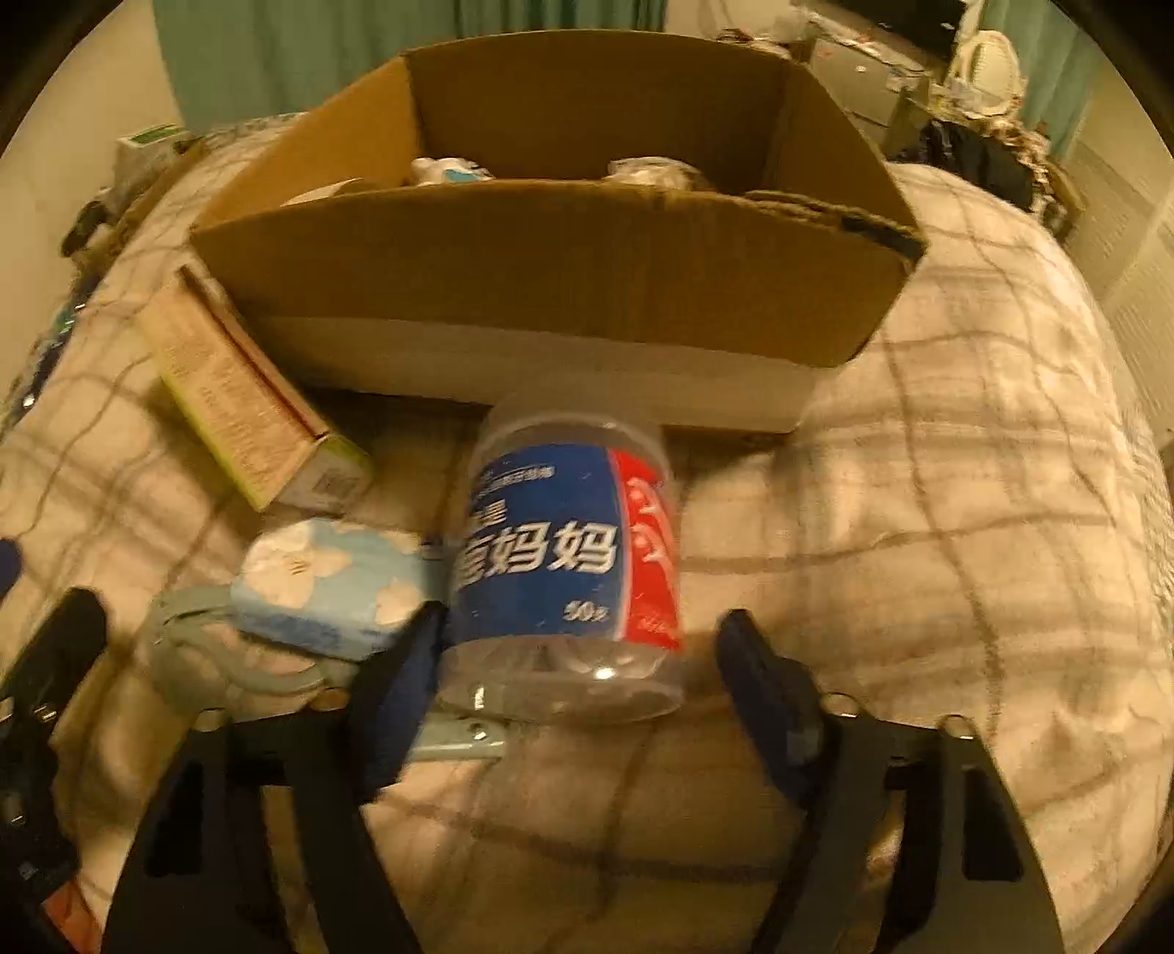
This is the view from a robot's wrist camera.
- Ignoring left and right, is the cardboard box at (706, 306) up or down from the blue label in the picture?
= up
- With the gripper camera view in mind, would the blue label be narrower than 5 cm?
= Yep.
